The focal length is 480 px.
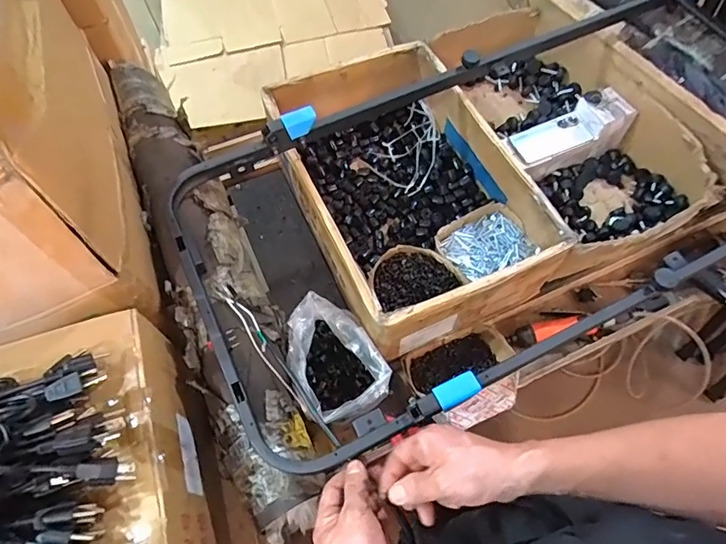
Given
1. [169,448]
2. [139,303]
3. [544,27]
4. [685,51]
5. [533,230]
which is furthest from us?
[544,27]

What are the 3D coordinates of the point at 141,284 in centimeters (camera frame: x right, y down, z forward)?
(-30.2, 1.7, 66.1)

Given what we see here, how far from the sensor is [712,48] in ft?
3.138

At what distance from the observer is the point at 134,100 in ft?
2.864

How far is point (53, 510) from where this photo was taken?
470mm

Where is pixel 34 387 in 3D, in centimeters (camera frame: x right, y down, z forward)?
(-35.5, 12.4, 52.3)

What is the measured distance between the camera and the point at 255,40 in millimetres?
2120

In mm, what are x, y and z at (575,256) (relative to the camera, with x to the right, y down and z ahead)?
(360, -27, 818)

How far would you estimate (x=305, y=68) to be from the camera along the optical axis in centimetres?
205.2

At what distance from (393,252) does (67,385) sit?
0.519 meters

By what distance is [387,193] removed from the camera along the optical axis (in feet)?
3.216

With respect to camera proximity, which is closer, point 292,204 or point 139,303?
point 139,303

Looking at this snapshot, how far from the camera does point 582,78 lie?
3.569ft

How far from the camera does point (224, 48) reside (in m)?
2.099

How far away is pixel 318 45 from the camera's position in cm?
213.1

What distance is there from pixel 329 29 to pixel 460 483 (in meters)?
2.172

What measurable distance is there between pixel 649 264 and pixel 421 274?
49.9 centimetres

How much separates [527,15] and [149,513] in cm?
121.2

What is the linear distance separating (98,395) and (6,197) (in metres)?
0.242

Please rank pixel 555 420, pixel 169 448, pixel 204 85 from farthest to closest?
pixel 204 85 > pixel 555 420 > pixel 169 448

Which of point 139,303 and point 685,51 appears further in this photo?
point 685,51

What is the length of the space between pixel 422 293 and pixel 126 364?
463mm
